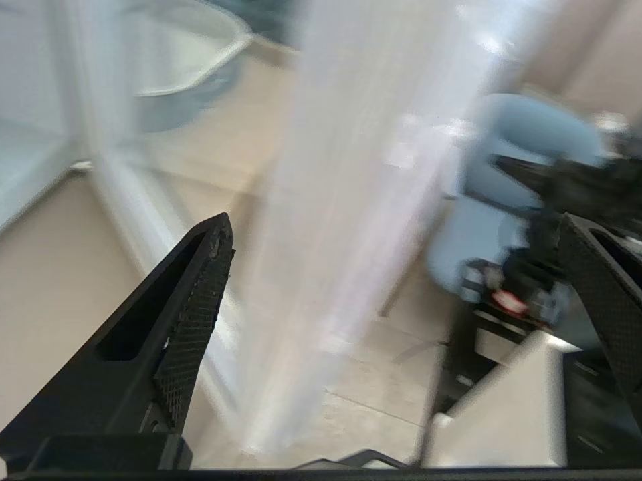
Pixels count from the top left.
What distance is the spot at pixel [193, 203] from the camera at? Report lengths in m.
0.544

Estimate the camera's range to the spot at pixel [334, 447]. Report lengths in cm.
131.5

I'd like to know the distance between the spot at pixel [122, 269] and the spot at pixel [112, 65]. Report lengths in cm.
19.2

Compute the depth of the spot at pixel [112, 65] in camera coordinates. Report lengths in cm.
40.1

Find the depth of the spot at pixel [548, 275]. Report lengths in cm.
60.3

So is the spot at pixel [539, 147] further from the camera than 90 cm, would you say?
Yes.

